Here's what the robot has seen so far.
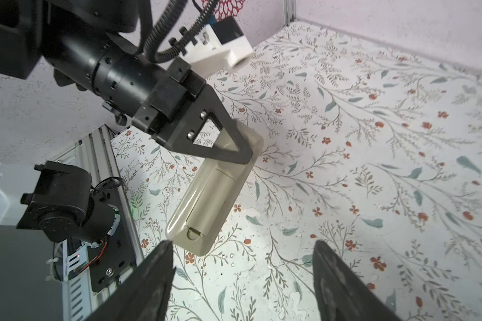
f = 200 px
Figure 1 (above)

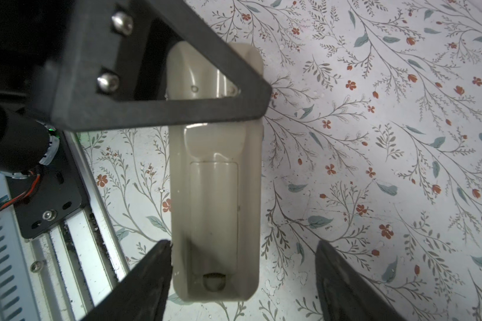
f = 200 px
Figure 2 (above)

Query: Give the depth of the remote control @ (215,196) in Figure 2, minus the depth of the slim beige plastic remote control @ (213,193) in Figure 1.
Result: -10.1 centimeters
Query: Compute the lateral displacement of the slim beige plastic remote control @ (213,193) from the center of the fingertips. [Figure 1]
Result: 2.8 centimeters left
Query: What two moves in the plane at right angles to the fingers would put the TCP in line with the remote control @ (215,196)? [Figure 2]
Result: 1.2 centimeters left; 2.2 centimeters up
